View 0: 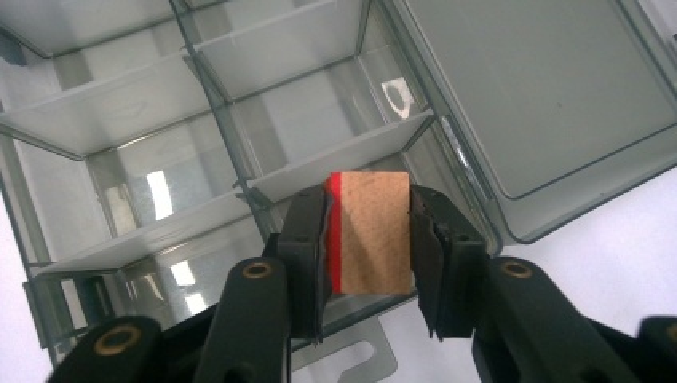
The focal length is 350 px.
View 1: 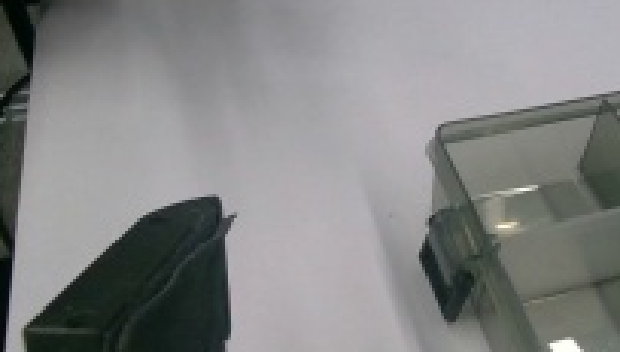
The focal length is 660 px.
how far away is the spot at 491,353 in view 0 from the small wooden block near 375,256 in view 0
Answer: That's roughly 32 millimeters.
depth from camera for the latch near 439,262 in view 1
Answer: Roughly 205 millimeters.
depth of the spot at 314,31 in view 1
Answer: Around 321 millimeters.
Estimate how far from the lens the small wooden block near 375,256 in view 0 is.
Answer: Depth: 85 millimeters.
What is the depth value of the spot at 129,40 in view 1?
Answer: 322 millimeters or so.
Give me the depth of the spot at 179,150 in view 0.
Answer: 146 millimeters, roughly.
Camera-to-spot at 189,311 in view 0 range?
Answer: The camera is 136 millimeters from the spot at 189,311 in view 0.
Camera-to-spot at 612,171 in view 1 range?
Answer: 224 millimeters, roughly.
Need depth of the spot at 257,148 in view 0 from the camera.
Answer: I'd estimate 147 millimeters.
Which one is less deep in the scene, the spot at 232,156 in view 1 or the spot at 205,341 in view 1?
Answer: The spot at 205,341 in view 1 is closer to the camera.
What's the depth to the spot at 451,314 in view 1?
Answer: Close to 209 millimeters.
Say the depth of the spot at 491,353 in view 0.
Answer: Looks like 65 millimeters.
